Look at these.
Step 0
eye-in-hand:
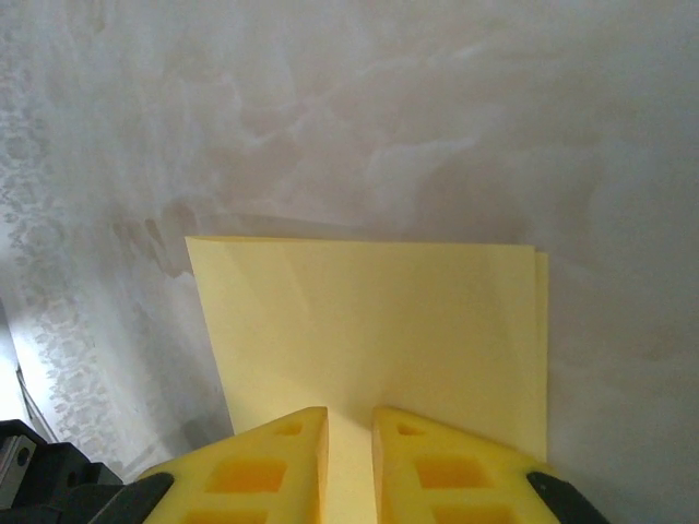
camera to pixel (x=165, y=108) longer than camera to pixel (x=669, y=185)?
Yes
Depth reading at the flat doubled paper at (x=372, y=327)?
Looks like 3.4 inches.
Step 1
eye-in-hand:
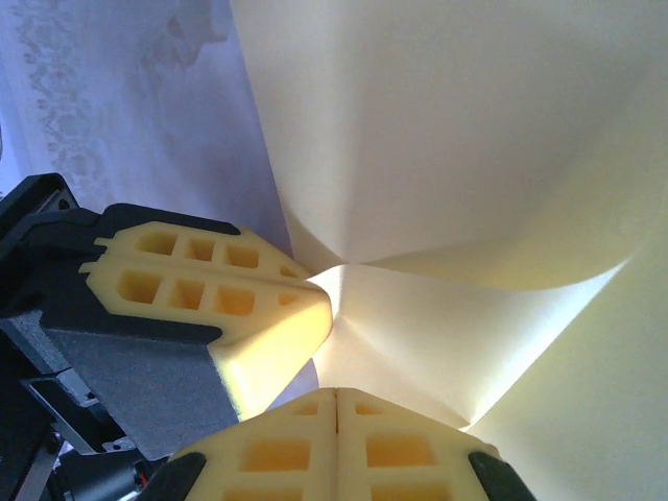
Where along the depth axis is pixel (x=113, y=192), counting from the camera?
Approximately 10.9 inches.
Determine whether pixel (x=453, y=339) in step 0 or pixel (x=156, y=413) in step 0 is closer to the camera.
Pixel (x=453, y=339) in step 0 is nearer.
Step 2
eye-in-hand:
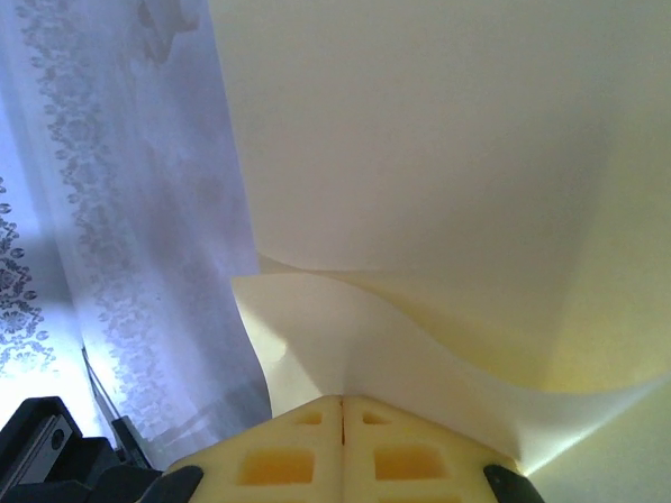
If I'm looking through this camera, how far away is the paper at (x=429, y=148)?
Roughly 2.5 inches from the viewpoint.
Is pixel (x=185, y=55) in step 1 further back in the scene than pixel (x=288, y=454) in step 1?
Yes
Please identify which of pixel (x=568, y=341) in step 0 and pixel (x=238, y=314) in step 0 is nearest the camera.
Going with pixel (x=568, y=341) in step 0.
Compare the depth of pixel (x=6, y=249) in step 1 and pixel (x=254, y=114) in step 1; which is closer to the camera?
Should be pixel (x=6, y=249) in step 1.
